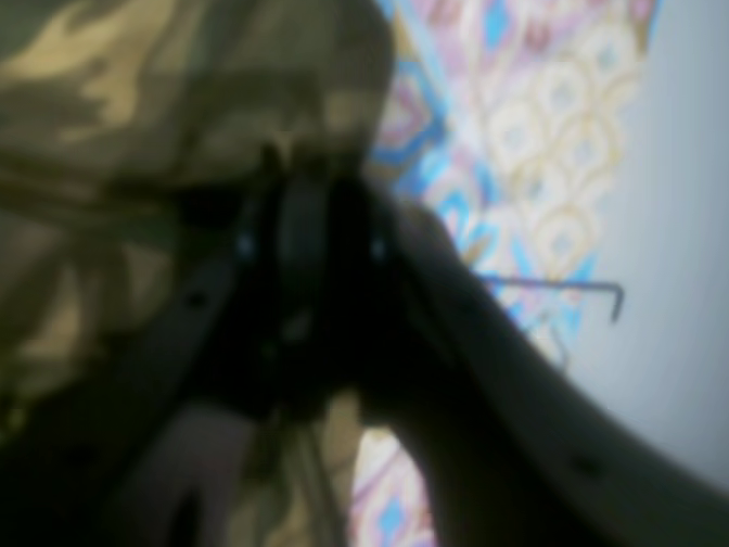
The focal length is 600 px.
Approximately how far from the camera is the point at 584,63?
251 mm

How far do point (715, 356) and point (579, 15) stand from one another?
21.8cm

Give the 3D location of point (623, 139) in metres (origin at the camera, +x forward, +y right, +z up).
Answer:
(0.275, 0.117, 0.061)

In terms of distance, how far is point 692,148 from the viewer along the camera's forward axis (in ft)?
0.978

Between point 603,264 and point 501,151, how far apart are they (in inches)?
3.43

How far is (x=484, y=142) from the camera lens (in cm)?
23.7

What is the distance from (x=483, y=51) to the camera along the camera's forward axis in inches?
8.88

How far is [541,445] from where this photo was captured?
62 millimetres

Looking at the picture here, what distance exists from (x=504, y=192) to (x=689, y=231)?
0.125 meters

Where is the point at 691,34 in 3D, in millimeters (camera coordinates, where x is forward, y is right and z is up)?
(277, 150, 110)

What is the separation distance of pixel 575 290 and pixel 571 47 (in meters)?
0.109

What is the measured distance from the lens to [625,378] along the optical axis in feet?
1.049

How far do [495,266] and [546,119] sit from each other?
0.065 m

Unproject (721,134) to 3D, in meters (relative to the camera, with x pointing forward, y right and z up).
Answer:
(0.306, 0.179, 0.070)

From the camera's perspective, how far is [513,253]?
0.261 m

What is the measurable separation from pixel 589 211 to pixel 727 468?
226mm

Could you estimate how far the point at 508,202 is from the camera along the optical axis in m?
0.252

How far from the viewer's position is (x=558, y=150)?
25.8 centimetres
